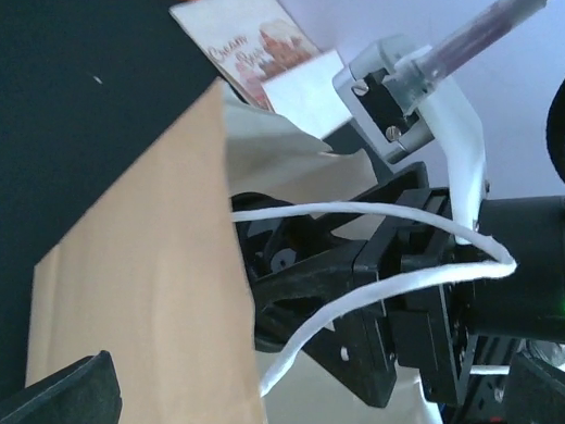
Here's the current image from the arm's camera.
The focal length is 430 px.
Input: The spot at (267, 302) and the spot at (545, 102): which one is nearer to the camera?
Output: spot at (267, 302)
Input: Now find how far the spot at (444, 14) is from the spot at (184, 60). Measure in centimetres. Digits only.
Output: 36.8
Input: How far from the camera would you say the spot at (454, 333) is? Measure in centimetres. Digits only.
Output: 14.5
Input: Can you tell how far the spot at (477, 388) is from the camera? Measure in centimetres. Digits only.
Output: 54.4
Input: Depth check: which is nearer the camera, the spot at (560, 9) or the spot at (444, 14)?
Output: spot at (560, 9)
Input: Please report the distance between the lens and the spot at (184, 60). Measure in centimetres. Digits only.
Output: 59.4
